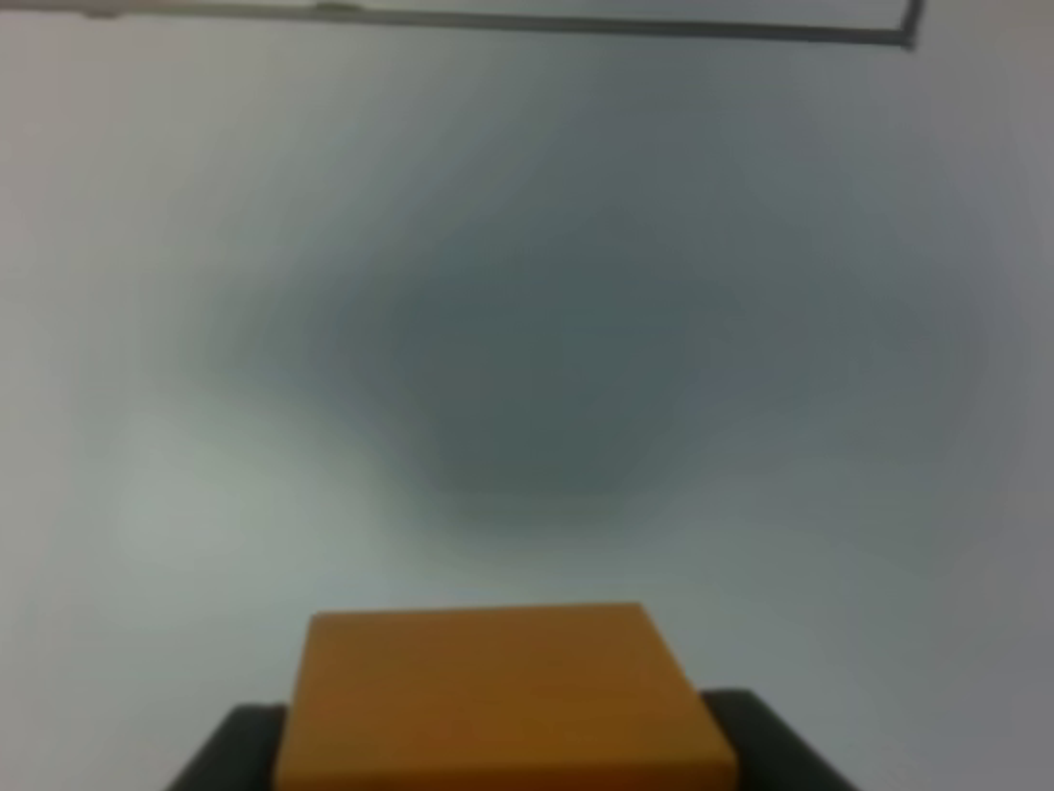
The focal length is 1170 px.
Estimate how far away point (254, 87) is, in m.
0.198
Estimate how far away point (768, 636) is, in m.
0.218
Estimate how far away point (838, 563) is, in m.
0.214
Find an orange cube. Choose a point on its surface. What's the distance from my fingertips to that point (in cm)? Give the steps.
Where the fingertips would meet: at (467, 753), depth ≈ 12.0 cm
Orange cube: at (505, 763), depth ≈ 10.6 cm
Ahead = object depth − fingertip depth = 10.6 − 12.0 = -1.4 cm
Right of the fingertips ≈ 0.3 cm
Down from the fingertips ≈ -0.3 cm
Total distance = √(ahead² + right² + down²) = √((-1.4)² + 0.3² + (-0.3)²) = 1.5 cm
